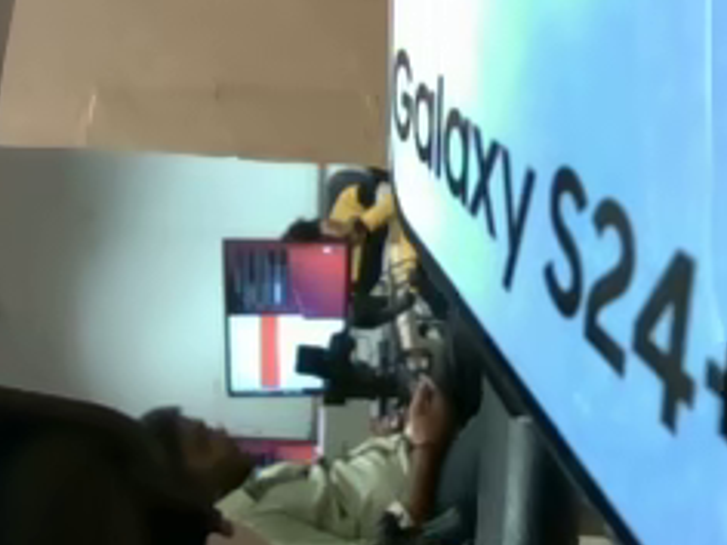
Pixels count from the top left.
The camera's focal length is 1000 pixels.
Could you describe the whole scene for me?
The view is turned on its side and shows what looks like an indoor workspace. A bright blue panel with large dark lettering fills the right side, and a lit monitor stands in front of a pale wall. One person in a light top sits near the bottom, and someone in yellow and dark clothing is farther back.
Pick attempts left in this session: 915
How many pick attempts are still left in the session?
915 pick attempts
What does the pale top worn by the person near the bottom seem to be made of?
It seems to be made of woven fabric.
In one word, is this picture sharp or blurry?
Blurry
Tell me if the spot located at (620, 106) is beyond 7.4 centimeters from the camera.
no
